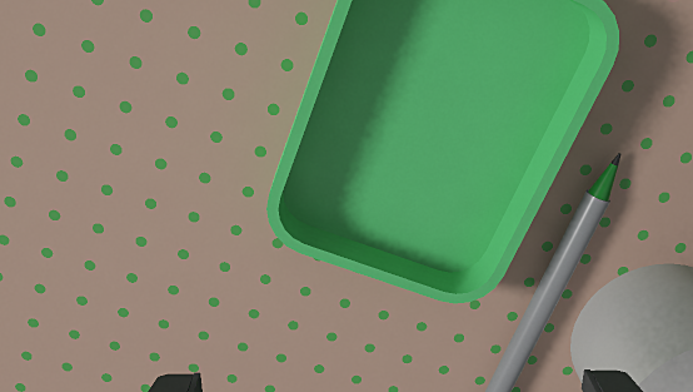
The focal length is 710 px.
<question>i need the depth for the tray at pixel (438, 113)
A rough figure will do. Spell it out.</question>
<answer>eight inches</answer>
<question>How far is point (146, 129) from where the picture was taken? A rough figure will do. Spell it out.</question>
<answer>eight inches</answer>
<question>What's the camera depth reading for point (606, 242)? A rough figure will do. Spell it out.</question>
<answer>nine inches</answer>
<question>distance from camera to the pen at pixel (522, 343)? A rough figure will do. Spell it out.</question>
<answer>nine inches</answer>
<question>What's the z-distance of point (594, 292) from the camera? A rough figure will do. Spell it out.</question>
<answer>nine inches</answer>
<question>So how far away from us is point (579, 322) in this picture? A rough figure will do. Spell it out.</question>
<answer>nine inches</answer>
